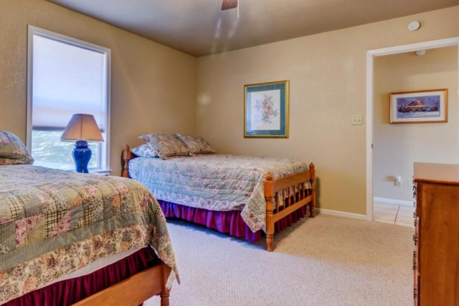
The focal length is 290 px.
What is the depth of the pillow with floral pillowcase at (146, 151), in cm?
350.4
